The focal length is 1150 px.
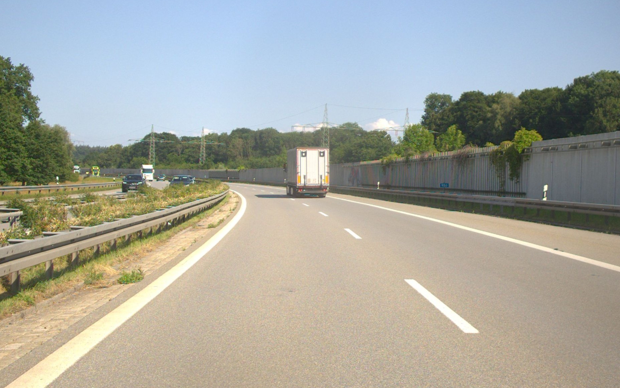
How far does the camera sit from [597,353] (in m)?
10.00

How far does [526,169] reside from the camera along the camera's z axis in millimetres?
51747

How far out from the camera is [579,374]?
887cm

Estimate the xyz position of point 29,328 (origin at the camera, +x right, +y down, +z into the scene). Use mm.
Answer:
(-2915, 1393, 11923)

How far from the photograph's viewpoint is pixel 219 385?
8.49m

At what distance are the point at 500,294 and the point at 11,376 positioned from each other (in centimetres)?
777

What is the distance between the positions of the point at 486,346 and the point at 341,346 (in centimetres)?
130

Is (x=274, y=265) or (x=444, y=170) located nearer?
(x=274, y=265)

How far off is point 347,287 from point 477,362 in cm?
648

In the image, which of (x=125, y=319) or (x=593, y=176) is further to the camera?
(x=593, y=176)

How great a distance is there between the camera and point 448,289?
51.1 ft

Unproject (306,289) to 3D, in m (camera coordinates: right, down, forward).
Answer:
(-0.04, 1.29, 15.63)

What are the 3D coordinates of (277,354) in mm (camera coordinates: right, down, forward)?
(-281, 1382, 9960)

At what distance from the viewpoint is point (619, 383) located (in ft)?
28.1

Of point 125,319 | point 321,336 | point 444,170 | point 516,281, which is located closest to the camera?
point 321,336

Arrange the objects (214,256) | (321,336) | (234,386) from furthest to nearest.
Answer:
(214,256) → (321,336) → (234,386)

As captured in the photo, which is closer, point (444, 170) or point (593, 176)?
point (593, 176)

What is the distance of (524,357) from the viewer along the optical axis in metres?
9.75

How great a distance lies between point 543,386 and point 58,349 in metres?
4.28

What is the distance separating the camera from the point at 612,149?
131 ft

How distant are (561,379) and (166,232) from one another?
20231mm

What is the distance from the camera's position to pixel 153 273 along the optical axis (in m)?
17.6

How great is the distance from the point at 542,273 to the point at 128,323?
8.31m
